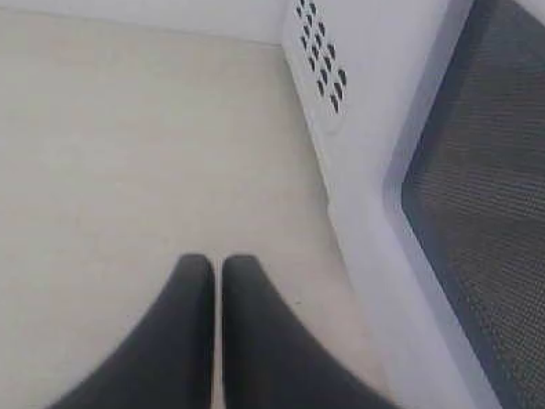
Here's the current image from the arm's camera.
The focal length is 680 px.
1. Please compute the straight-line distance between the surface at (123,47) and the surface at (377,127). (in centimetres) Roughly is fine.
30 centimetres
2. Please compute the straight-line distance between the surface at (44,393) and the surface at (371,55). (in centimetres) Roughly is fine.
25 centimetres
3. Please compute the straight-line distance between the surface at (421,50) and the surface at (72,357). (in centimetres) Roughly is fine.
23 centimetres
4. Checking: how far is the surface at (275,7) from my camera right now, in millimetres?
632 millimetres
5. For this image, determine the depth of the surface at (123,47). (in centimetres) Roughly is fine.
60 centimetres
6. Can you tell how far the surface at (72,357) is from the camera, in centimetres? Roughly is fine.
33 centimetres
